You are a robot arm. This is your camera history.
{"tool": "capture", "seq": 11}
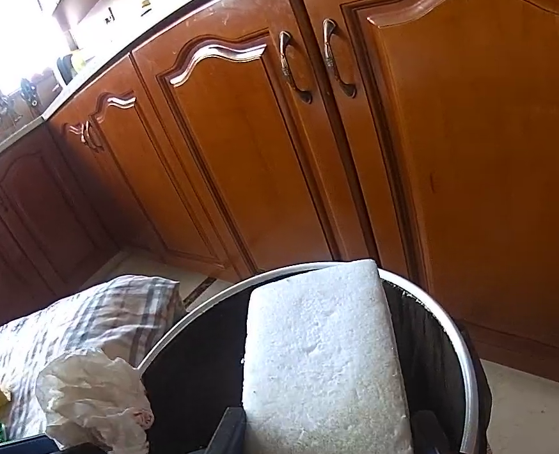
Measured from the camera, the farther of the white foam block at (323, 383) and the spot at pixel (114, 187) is the spot at pixel (114, 187).
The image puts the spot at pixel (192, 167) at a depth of 86.9 cm.
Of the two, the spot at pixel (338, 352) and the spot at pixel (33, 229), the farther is the spot at pixel (33, 229).
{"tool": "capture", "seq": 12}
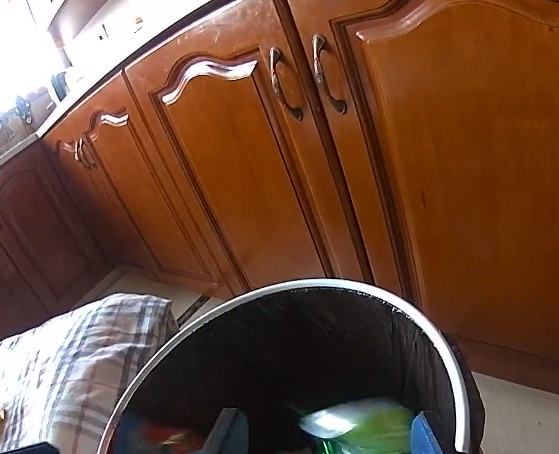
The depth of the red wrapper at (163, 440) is 21.1 cm.
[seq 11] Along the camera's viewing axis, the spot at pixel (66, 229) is 151.5 cm out.
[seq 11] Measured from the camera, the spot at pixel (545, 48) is 30.5 cm away.
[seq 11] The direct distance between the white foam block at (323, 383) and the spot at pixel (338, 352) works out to 1.1 cm.
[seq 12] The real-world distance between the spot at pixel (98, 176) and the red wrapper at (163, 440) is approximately 114.0 cm.
